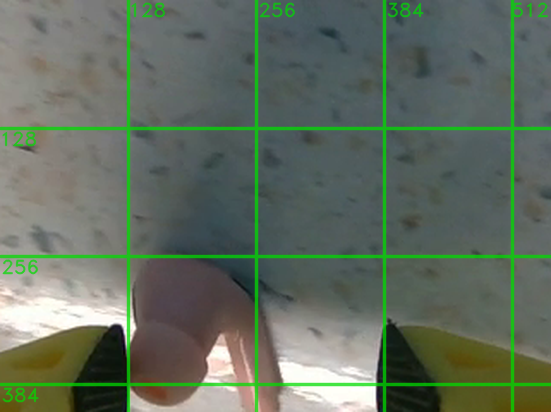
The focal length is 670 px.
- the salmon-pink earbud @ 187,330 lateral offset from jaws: 0.009 m to the left
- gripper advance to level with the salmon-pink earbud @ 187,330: 0.008 m
